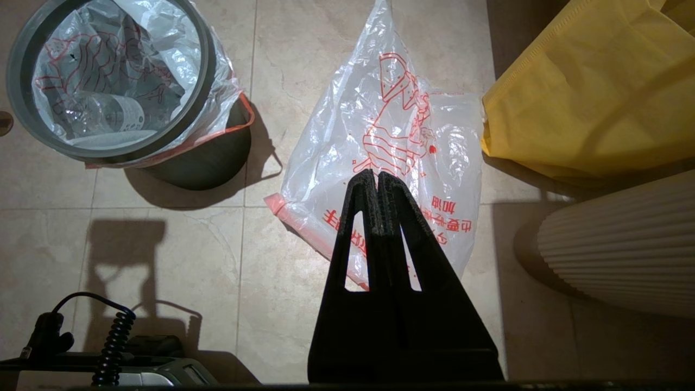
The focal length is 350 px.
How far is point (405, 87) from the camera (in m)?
0.62
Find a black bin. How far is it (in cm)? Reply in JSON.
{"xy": [206, 157], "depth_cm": 57.7}
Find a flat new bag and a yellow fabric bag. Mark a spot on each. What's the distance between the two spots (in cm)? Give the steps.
Flat new bag: pixel (380, 125), depth ≈ 63.2 cm
Yellow fabric bag: pixel (586, 82), depth ≈ 45.9 cm
Difference in the image plane ≈ 26.2 cm
Depth difference = 63.2 - 45.9 = 17.3 cm
Distance = √(difference in the image plane² + depth difference²) = √(26.2² + 17.3²) = 31.4 cm
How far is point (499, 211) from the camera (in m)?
0.67
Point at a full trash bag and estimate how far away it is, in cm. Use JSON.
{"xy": [157, 33], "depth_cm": 48.6}
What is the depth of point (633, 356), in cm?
62.9
